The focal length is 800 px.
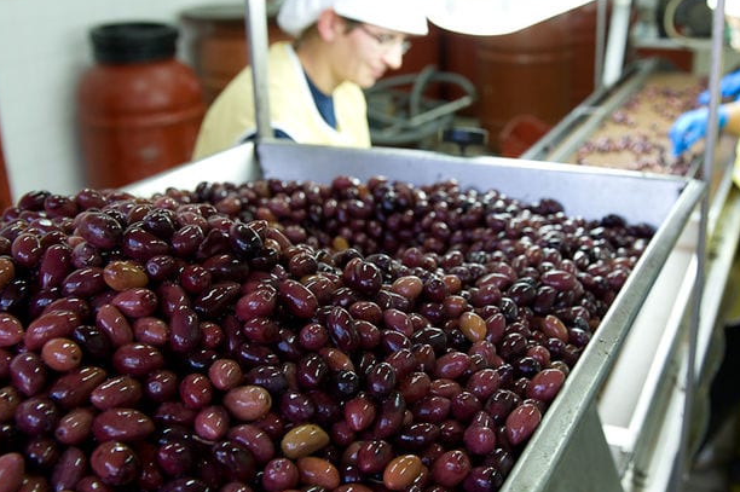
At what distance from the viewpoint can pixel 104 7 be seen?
13.6 ft

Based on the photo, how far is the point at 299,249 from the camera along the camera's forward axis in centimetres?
114

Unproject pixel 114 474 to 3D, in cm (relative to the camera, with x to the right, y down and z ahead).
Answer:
(-24, 21, 78)

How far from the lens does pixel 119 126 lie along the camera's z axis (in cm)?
377

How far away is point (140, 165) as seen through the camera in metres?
3.85

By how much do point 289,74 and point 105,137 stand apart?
1.84m

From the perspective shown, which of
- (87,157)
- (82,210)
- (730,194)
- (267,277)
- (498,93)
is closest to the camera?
(267,277)

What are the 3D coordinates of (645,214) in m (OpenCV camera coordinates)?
(0.56, -0.06, 1.58)

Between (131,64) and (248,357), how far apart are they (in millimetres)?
3178

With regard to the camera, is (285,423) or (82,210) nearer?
(285,423)

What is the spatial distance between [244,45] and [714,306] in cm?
300

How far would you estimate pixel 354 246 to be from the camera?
153 cm

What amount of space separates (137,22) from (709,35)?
2733 mm

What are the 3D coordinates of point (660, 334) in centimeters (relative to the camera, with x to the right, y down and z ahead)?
(60, 18, 163)

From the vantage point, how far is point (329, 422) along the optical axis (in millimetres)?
900

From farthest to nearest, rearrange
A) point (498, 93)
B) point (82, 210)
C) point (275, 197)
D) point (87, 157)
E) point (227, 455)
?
point (498, 93) > point (87, 157) > point (275, 197) > point (82, 210) > point (227, 455)

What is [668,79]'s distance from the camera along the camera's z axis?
3.87 meters

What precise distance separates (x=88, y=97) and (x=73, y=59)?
1.06 ft

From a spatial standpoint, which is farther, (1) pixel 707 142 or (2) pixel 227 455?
(1) pixel 707 142

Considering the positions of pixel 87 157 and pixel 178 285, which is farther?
pixel 87 157

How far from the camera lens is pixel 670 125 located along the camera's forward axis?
10.1ft

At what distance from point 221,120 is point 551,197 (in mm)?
1025

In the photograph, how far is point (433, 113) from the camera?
3660 millimetres
